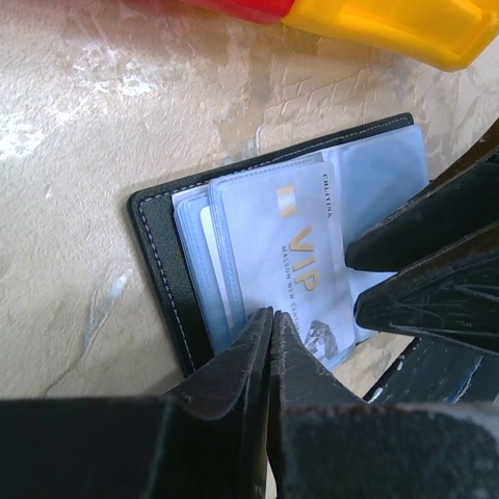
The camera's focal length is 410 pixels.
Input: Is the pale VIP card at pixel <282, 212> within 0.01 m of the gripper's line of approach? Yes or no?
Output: no
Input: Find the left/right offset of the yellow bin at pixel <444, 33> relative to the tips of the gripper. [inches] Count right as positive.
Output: 2.9
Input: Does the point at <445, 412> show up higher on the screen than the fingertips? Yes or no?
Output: no
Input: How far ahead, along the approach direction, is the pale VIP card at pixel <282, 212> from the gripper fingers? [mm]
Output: 33
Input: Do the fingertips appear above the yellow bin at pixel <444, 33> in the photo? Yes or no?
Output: no
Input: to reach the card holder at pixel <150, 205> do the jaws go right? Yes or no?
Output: no
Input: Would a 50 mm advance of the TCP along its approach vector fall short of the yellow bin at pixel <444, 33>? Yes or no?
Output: yes
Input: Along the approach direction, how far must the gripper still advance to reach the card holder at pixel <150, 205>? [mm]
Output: 14
